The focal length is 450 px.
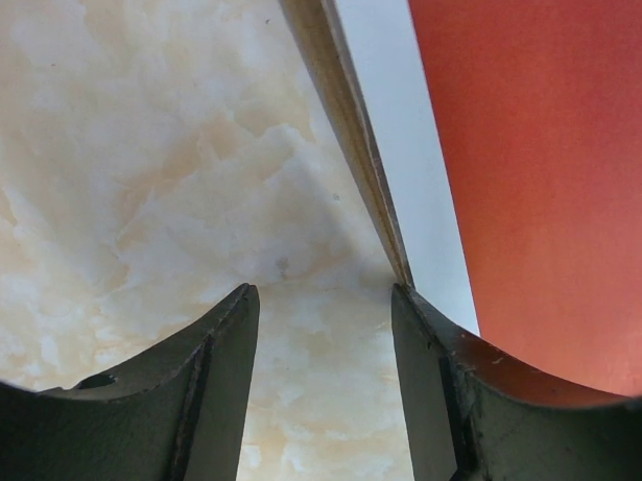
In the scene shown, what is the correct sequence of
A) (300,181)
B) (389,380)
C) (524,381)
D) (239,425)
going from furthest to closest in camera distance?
(389,380) → (300,181) → (239,425) → (524,381)

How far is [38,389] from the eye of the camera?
189 mm

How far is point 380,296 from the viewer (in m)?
0.15

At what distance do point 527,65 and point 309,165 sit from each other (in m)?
0.07

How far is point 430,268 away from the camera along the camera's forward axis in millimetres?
145

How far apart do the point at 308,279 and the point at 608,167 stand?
0.10 m

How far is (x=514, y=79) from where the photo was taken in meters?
0.12

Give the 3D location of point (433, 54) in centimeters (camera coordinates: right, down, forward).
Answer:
(3.1, -5.1, 12.2)

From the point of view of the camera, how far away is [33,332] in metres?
0.18

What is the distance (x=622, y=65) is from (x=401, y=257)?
0.08 metres

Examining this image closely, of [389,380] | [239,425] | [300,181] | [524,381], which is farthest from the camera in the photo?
[389,380]

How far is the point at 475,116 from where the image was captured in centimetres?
12.6

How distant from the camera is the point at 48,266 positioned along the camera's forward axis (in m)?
0.17

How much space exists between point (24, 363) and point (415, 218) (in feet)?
0.55

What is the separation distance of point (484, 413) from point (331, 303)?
94mm

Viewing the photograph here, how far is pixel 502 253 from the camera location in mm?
140

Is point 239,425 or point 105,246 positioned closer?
point 239,425

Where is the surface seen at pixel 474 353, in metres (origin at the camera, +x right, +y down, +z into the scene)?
(0.031, 0.022, 0.089)

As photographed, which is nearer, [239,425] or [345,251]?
[239,425]

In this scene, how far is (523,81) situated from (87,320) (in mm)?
170

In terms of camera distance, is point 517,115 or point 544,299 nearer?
point 517,115

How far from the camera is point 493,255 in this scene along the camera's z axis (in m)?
0.14

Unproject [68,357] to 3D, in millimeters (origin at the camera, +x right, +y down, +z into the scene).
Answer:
(-101, 47, 180)
